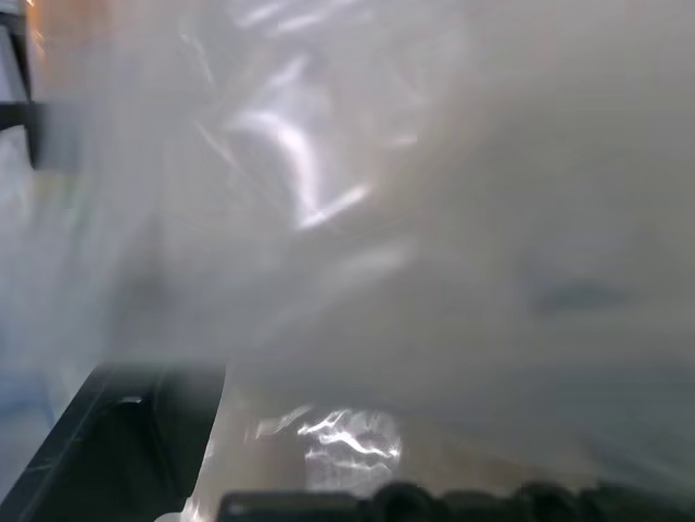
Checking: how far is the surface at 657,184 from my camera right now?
The surface at 657,184 lies at roughly 116 mm from the camera.
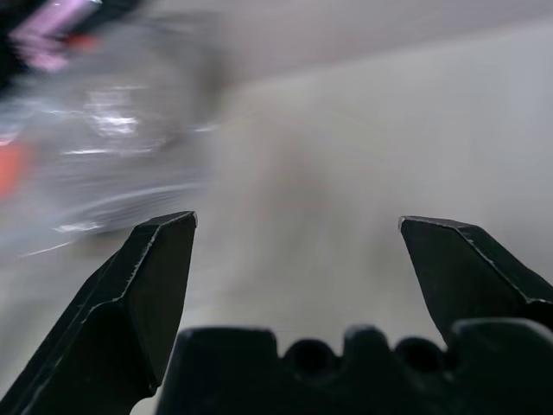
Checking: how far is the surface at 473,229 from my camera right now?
The surface at 473,229 lies at roughly 75 mm from the camera.
